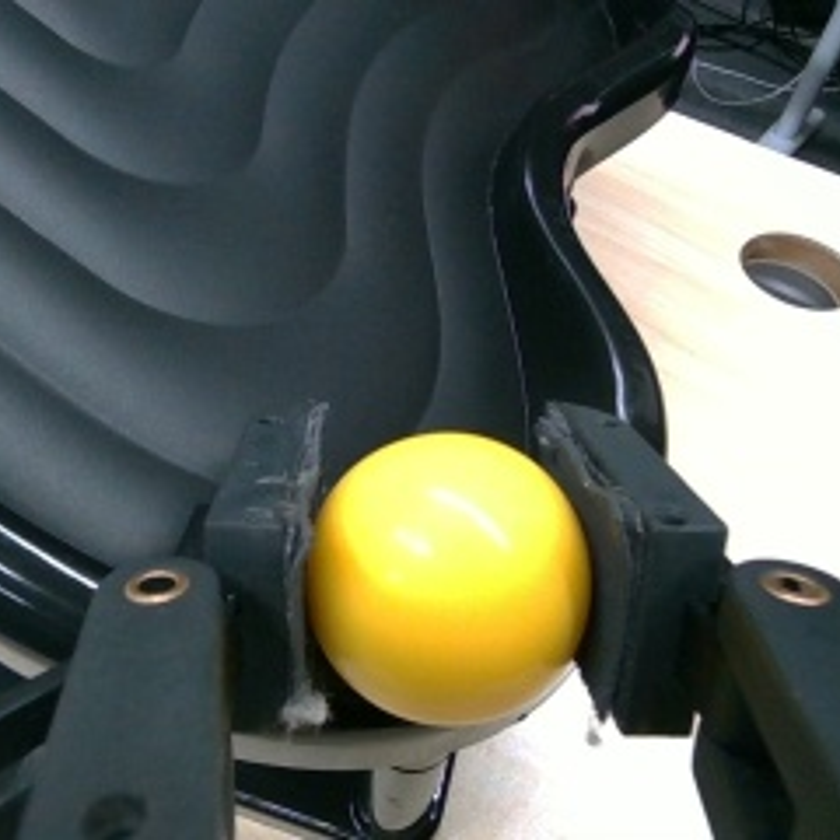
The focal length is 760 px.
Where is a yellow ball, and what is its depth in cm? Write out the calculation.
Pixel: (446, 568)
Edges: (448, 435), (448, 726)
Size in the image = 726 − 435 = 291 px
Real size ≈ 3.2 cm
Depth = focal length × real size ÷ size in the image = 760 × 3.2 ÷ 291 = 8.4 cm
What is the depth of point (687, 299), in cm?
31.2
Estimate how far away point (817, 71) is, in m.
1.389
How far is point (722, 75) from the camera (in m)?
1.681
